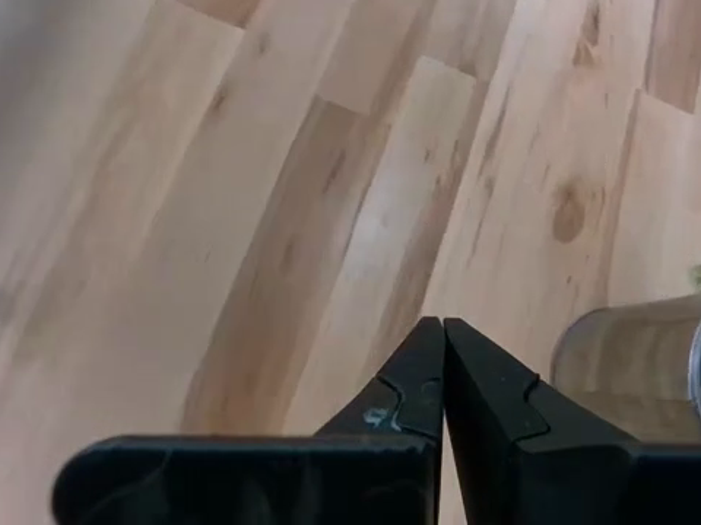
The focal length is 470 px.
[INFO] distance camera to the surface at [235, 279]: 22.6 centimeters
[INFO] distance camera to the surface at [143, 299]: 21.9 centimeters
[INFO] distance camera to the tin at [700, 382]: 15.5 centimeters
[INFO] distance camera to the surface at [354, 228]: 23.9 centimeters
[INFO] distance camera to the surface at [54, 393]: 20.7 centimeters
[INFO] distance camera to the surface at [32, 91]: 23.1 centimeters
